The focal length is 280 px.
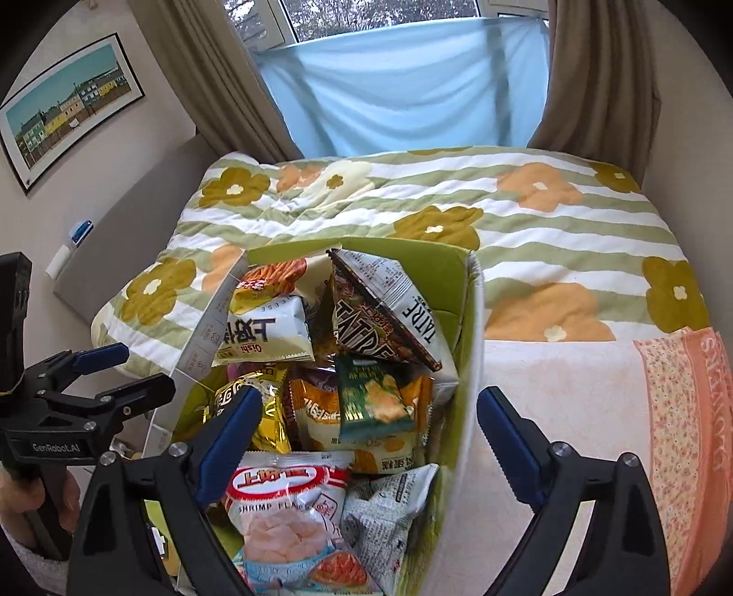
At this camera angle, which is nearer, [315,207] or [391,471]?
[391,471]

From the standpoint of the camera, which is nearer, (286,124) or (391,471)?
(391,471)

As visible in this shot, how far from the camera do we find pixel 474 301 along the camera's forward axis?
0.191m

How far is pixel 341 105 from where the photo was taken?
100.5cm

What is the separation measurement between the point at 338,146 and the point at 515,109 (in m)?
0.842

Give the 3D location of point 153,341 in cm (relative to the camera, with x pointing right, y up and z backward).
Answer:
(-57.8, -7.8, -59.9)

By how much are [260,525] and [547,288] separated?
1.888 ft

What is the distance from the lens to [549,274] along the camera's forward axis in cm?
48.4

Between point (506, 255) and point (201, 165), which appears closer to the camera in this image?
point (506, 255)

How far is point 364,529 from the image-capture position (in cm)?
14.1

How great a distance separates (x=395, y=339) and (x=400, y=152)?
919 mm

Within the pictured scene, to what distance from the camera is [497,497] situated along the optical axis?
18.9 cm

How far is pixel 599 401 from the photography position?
0.202 m

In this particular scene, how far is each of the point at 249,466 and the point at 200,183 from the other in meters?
1.295

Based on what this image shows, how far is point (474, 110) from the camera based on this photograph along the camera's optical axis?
0.907 metres

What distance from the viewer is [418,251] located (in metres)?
0.234

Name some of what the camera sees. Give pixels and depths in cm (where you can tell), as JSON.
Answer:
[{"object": "peach towel", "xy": [679, 413]}, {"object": "box", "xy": [475, 349], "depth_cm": 17.3}, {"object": "dark triangular bag", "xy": [380, 317], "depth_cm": 19.4}]

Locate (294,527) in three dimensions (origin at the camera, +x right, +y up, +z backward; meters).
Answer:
(-0.039, -0.118, -0.117)
